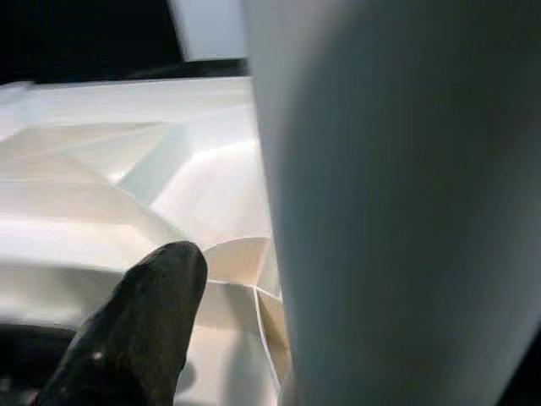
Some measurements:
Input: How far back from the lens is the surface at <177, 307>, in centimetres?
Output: It's 7.5 cm away.
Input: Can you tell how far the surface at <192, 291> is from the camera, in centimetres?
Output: Somewhere near 8.5 cm.
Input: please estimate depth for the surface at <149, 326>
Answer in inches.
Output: Looks like 2.6 in.
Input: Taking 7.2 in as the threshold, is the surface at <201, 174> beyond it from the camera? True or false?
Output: True.
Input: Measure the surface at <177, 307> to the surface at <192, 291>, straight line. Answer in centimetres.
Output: About 0.9 cm apart.
